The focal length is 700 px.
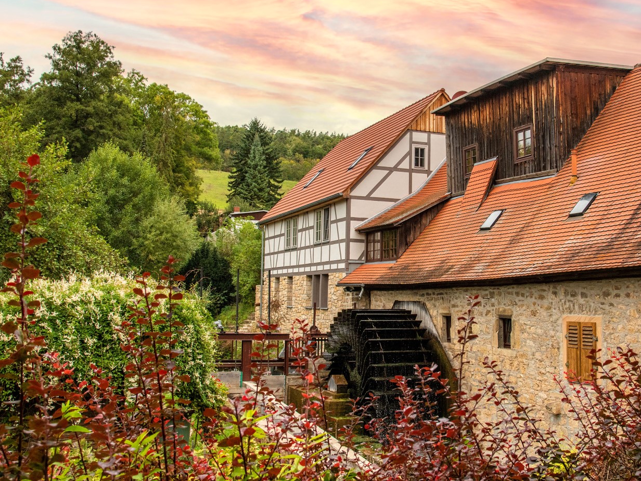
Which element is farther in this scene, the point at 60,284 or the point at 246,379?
the point at 246,379

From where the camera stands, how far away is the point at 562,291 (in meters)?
10.5

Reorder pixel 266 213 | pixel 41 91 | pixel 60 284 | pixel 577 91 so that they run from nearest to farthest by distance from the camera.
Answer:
pixel 60 284
pixel 577 91
pixel 266 213
pixel 41 91

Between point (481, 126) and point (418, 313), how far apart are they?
4579 mm

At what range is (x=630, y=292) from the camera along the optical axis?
927 cm

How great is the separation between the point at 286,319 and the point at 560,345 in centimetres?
1537

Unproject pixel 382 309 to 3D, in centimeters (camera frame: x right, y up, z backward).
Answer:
(142, -158, -1602)

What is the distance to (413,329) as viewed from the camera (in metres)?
14.9

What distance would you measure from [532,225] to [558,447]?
29.2 feet

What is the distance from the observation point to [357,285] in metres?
17.9

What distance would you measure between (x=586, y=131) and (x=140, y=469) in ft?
40.5

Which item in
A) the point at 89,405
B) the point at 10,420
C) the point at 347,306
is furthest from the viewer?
the point at 347,306

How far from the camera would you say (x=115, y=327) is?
29.6 ft

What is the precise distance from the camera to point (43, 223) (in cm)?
1925

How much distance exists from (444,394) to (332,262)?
783 cm

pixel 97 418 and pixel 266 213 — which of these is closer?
pixel 97 418

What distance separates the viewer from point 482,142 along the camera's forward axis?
630 inches

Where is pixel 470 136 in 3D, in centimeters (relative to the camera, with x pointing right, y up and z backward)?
(356, 247, -1645)

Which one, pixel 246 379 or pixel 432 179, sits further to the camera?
pixel 432 179

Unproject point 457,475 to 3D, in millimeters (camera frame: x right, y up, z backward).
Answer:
(636, -1084, -3245)

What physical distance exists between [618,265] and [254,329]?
1967cm

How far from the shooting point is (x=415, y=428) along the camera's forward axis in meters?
3.61

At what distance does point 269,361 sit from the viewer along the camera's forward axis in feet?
53.4
